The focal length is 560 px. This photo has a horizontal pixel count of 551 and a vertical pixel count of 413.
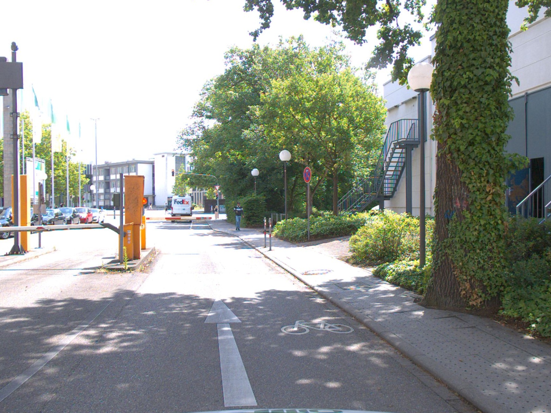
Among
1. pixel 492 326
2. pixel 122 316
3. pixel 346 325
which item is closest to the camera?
pixel 492 326

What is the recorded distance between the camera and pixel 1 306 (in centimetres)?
809

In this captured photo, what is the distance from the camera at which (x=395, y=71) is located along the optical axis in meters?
13.6

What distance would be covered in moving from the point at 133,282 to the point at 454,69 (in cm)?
683

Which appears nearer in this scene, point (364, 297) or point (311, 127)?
point (364, 297)

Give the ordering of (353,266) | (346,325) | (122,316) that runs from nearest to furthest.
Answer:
(346,325), (122,316), (353,266)

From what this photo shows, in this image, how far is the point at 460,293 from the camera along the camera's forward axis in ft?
24.4

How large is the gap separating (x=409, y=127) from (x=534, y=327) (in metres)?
22.8

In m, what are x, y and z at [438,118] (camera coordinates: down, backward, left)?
(-1.17, -7.74, -2.26)

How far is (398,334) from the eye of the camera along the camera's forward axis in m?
6.43

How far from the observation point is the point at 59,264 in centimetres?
1398

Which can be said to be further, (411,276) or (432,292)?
(411,276)

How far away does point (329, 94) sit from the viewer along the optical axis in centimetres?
2334

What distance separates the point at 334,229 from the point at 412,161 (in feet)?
26.8

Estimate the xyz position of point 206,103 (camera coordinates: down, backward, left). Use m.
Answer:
(-9.76, -54.91, 6.81)

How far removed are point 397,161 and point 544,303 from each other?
23.9m

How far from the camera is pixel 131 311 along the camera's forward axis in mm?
7827

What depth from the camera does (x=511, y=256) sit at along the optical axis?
24.8ft

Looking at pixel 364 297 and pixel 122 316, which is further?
pixel 364 297

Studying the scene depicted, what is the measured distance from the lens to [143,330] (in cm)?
661

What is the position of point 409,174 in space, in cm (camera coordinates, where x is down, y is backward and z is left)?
(-146, -2663, -642)

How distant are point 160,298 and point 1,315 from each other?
7.80 feet

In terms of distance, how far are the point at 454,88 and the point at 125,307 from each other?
5.46 m
